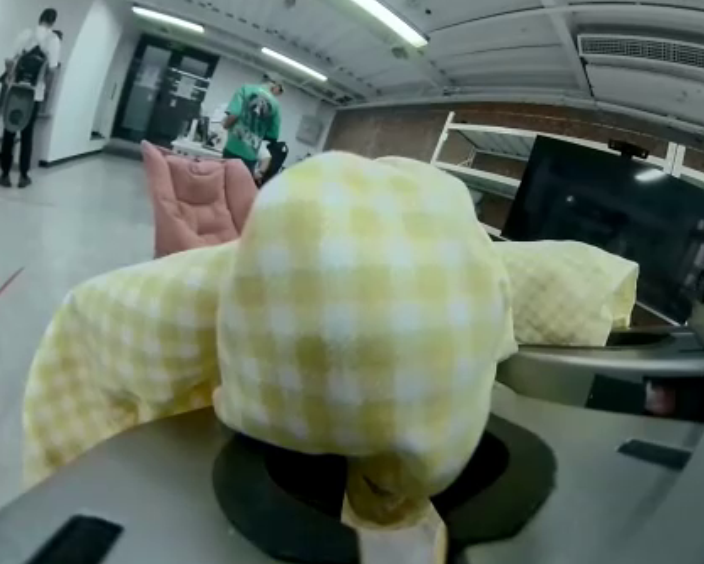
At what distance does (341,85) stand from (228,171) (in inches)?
169.89

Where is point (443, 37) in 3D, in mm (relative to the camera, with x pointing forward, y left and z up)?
(1946, -952, 2663)

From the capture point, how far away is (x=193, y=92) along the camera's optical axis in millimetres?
4011

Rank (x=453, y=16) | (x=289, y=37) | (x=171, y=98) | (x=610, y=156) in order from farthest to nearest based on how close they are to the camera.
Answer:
(x=171, y=98) > (x=289, y=37) > (x=453, y=16) > (x=610, y=156)

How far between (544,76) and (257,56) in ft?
15.838

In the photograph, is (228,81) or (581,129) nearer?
(581,129)

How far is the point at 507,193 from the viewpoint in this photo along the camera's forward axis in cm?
209.9

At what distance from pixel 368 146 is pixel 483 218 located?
2816 millimetres

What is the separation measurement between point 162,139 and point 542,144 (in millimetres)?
6316

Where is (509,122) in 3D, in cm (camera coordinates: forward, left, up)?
(217.8, -172.5, 174.3)

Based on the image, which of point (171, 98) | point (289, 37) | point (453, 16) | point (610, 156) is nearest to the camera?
point (610, 156)

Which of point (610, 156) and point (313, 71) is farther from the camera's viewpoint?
point (313, 71)

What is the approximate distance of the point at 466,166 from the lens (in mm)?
2570

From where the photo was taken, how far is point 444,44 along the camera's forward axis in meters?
2.065

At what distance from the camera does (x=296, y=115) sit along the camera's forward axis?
4.662m

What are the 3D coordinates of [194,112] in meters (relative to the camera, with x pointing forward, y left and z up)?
(4.194, 3.334, 3.350)

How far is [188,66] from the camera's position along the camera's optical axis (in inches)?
146.27

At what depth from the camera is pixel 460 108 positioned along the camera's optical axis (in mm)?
2704

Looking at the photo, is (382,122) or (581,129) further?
(382,122)

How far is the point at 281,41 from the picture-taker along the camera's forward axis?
10.322ft

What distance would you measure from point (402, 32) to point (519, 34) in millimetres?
1109

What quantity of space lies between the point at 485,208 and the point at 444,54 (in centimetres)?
202.8

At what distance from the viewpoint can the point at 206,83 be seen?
3.977 metres
